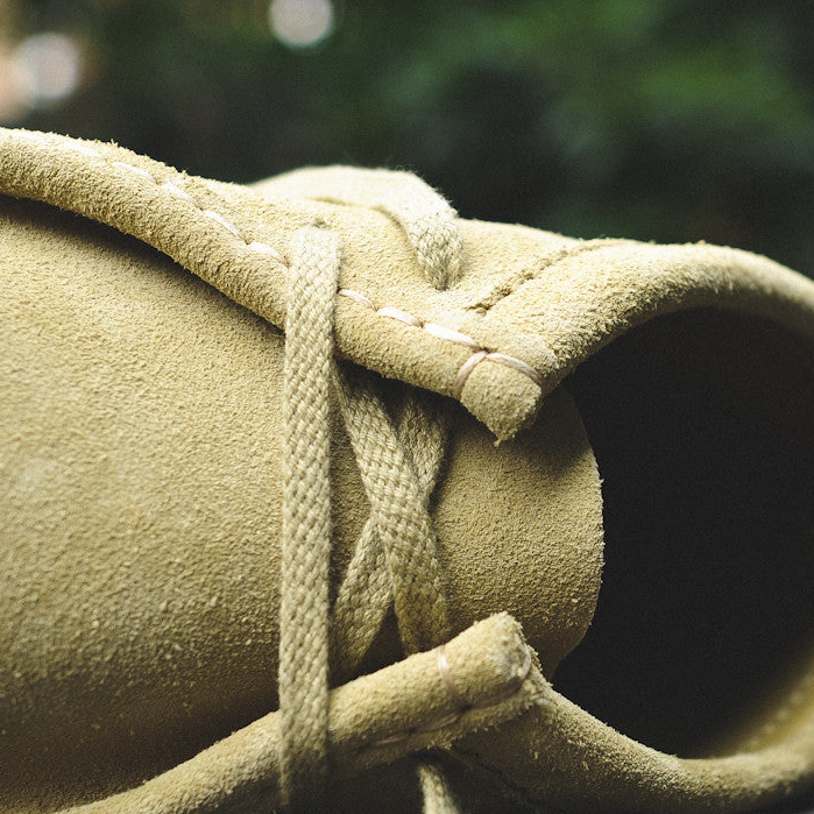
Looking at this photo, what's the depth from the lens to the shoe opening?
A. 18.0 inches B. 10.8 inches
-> B. 10.8 inches
